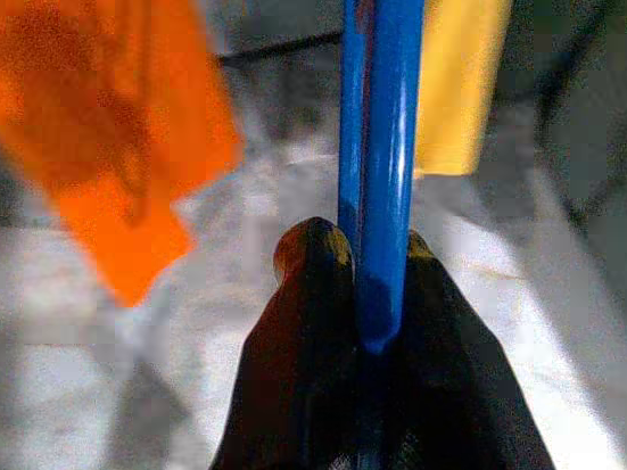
Prompt: How far off is the spot at column 483, row 184 from whoever took this picture? Answer in meters. Just the number.
Response: 0.845

Prompt: distance camera the spot at column 261, row 178
Answer in meters. Just the number.
Response: 0.852

Prompt: What depth would a depth sensor at the camera report for the spot at column 536, row 172? Answer in meters. Just the number.
Response: 0.824

Prompt: How much distance separates the camera from the spot at column 219, row 295? Answer in meters. Just the number.
Response: 0.767

Prompt: What's the as-the-crow-flies distance from the spot at column 261, row 178 to the spot at column 149, row 328? Answer in meters. Just the number.
Response: 0.325

Prompt: From the camera, how far is the spot at column 149, row 328? Answer in meters. Just the number.
Response: 0.752

Prompt: How far from the camera would you say the spot at column 541, row 336 is? Answer in meters. Just the number.
Response: 0.747

Prompt: Range to the spot at column 533, row 253? Answer in meters. Just the number.
Response: 0.804

